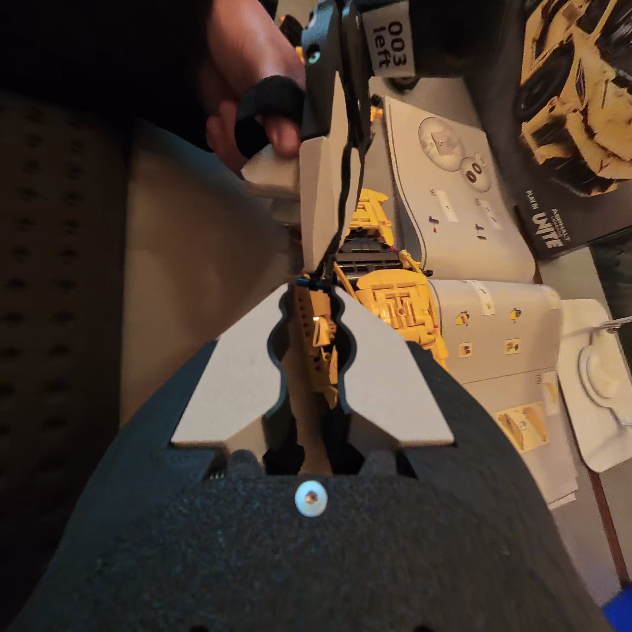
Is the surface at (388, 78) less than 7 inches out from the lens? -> no
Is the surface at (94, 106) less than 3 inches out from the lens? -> no
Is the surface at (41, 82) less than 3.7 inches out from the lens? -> no
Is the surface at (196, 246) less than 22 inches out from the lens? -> yes
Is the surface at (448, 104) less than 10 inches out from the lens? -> no
